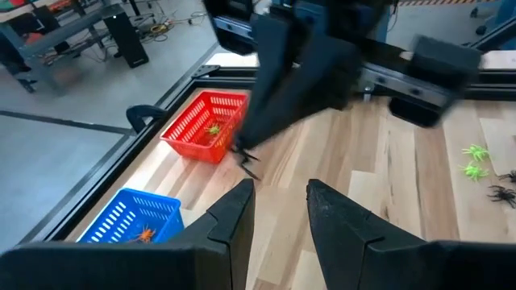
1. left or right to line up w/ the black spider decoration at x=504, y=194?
I'm going with right.
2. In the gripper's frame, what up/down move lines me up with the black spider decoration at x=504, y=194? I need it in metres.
You'd move 0.115 metres down.
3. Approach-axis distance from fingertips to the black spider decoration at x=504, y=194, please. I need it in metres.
Close to 0.196 metres.
